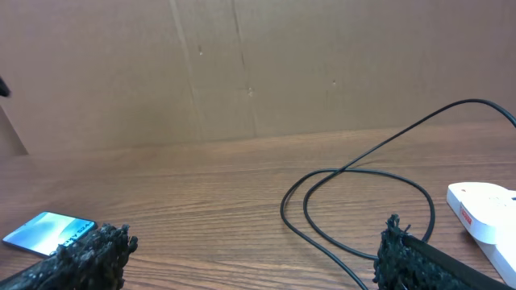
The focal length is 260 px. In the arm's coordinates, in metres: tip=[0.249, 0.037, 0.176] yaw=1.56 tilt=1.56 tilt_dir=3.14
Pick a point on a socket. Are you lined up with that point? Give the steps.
Socket: at (484, 213)
Going straight down, the gripper lands: below the picture
Error right in the picture ≈ 0.207 m
Error up in the picture ≈ 0.137 m
Picture right, in the arm's axes = (cos(yaw), sin(yaw)) = (cos(1.56), sin(1.56)) = (0.011, 1.000)
Picture up, in the arm's axes = (-sin(yaw), cos(yaw)) = (-1.000, 0.011)
Move = error right · picture right + error up · picture up = 0.207 · (0.011, 1.000) + 0.137 · (-1.000, 0.011) = (-0.135, 0.209) m
Goal = tip + move = (0.249, 0.037) + (-0.135, 0.209) = (0.114, 0.246) m
Length of the move = √((-0.135)² + 0.209²) = 0.249 m
Lined up (within 0.02 m)? 0.249 ≥ 0.02, so no
